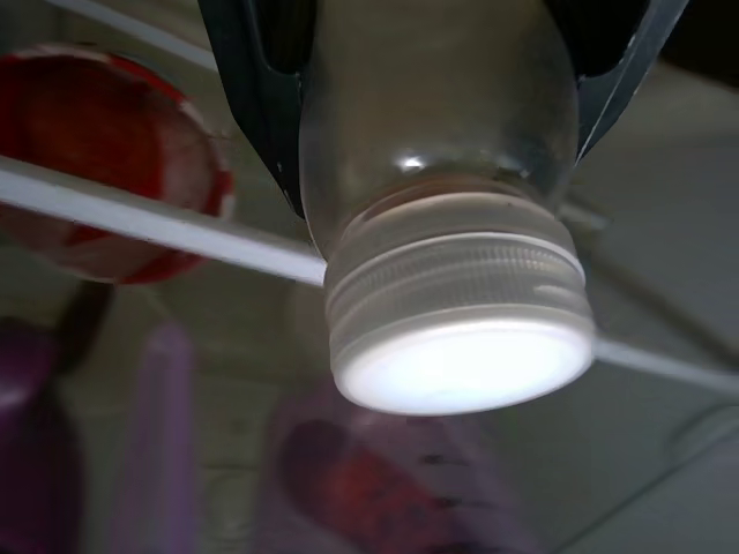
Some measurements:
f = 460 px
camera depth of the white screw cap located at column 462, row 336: 0.056 m.
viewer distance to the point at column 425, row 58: 0.062 m.
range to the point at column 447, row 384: 0.068 m.
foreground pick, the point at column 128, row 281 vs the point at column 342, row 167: The point at column 342, row 167.
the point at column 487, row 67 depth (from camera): 0.063 m.
